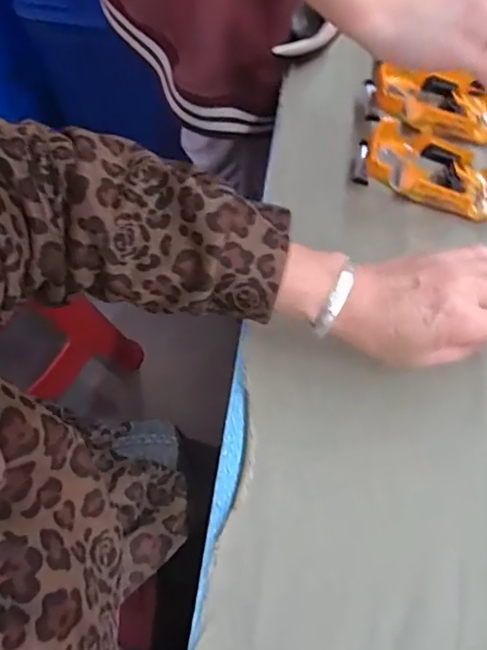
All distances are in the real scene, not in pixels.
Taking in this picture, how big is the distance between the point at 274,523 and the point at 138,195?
22.1 centimetres

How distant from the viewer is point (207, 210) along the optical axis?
0.316m

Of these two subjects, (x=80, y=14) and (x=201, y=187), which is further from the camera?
(x=80, y=14)

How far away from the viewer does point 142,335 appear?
1181 millimetres

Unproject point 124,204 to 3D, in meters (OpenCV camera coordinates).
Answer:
(-0.064, -0.066, 0.313)

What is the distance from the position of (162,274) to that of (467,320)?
18.7cm

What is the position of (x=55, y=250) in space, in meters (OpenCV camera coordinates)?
(-0.098, -0.038, 0.302)

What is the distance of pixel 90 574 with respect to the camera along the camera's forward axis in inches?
10.59

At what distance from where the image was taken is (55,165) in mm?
313

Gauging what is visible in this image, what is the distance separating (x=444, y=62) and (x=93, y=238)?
0.234 metres

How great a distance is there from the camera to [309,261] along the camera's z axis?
333 mm

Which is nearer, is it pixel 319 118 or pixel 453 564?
pixel 453 564

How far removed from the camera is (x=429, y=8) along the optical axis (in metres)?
0.289

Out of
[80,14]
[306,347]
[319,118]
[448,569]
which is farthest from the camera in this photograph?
[80,14]

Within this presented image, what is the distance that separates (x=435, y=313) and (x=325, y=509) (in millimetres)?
148

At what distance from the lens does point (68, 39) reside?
117.0cm

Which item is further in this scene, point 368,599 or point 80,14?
point 80,14

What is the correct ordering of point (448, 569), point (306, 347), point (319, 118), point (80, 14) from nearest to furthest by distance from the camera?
point (448, 569), point (306, 347), point (319, 118), point (80, 14)

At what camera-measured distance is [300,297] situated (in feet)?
1.064

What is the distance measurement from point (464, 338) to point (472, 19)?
0.179 m

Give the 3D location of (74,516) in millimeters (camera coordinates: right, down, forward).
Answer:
(-86, 102, 279)

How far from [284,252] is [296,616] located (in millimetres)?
230

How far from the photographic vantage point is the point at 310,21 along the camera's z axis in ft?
1.684
